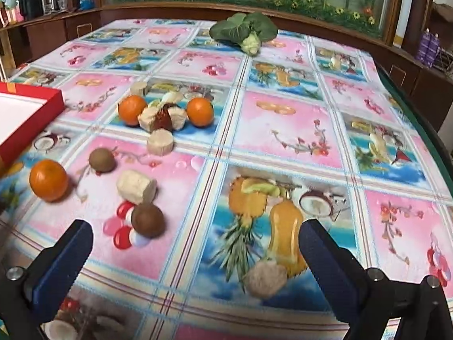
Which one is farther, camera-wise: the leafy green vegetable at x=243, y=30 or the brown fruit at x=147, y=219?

It would be the leafy green vegetable.

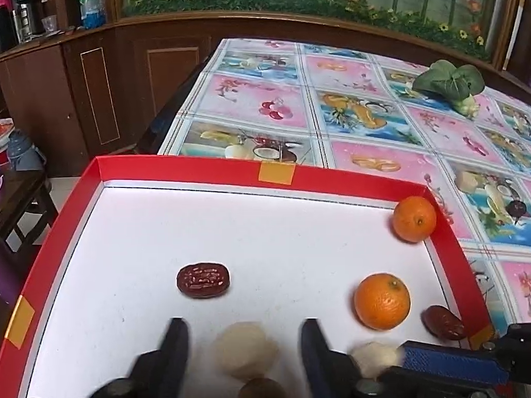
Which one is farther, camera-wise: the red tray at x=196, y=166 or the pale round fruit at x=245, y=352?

It would be the red tray.

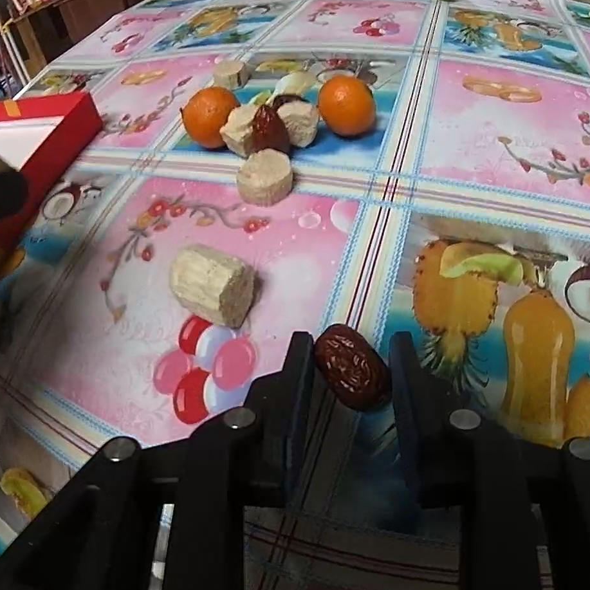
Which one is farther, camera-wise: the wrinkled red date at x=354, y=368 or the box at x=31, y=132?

It would be the box.

